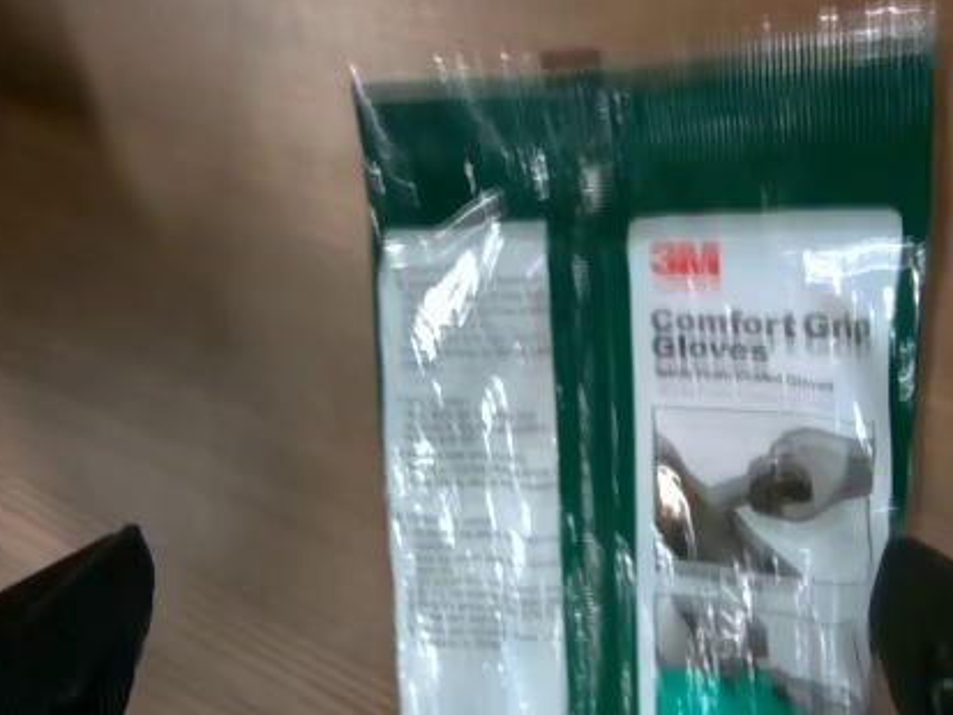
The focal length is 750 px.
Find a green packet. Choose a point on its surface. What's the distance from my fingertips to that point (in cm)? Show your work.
Where the fingertips would meet: pixel (510, 573), depth: about 9.5 cm
Green packet: pixel (649, 222), depth: about 18.3 cm
Forward = object depth - fingertip depth = 18.3 - 9.5 = 8.8 cm
Right of the fingertips: about 3.4 cm
Down from the fingertips: about -5.3 cm
Distance = sqrt(forward^2 + right^2 + down^2) = sqrt(8.8^2 + 3.4^2 + (-5.3)^2) = 10.8 cm
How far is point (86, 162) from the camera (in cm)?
24.2
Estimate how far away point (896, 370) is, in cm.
17.3
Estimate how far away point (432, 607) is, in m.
0.217
